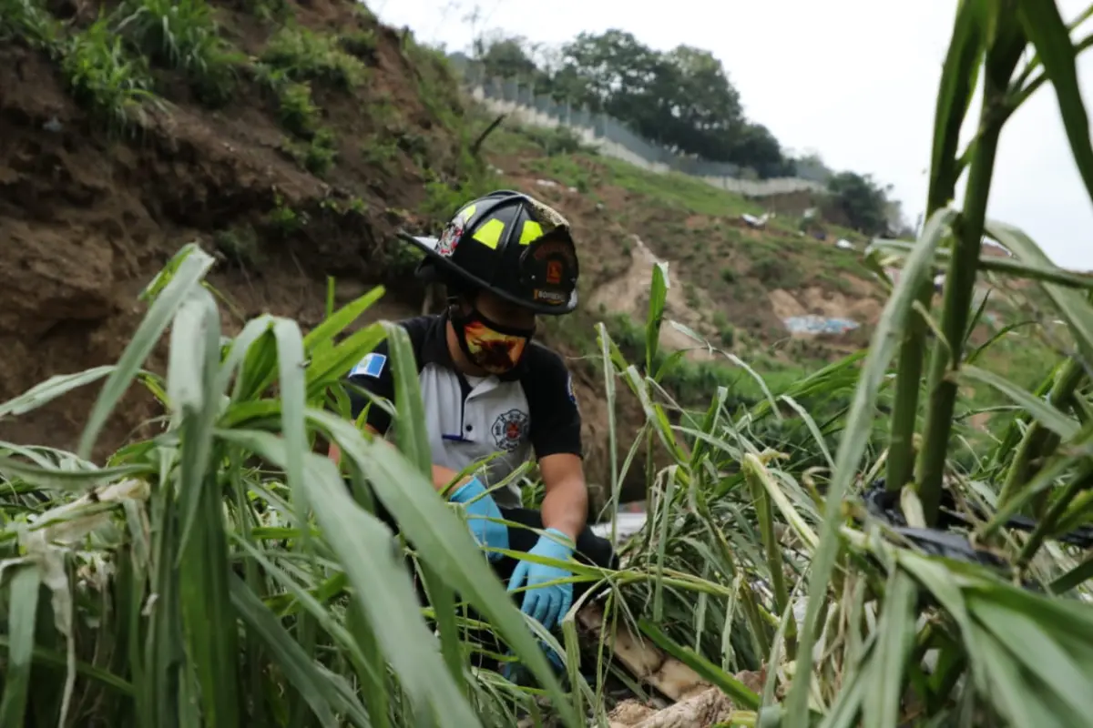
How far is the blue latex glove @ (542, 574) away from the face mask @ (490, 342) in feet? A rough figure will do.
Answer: I get 2 feet.
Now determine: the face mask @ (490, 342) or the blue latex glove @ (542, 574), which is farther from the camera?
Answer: The face mask is the more distant one.
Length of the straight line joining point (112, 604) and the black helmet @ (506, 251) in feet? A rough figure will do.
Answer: They're about 4 feet apart.
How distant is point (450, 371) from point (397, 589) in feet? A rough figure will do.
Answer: They're about 5 feet apart.
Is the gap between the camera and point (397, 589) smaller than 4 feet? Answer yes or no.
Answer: yes
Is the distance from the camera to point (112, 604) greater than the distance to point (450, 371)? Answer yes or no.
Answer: no
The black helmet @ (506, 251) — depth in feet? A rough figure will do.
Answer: About 8 feet.
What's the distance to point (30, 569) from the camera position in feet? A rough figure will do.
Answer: Maybe 4 feet.
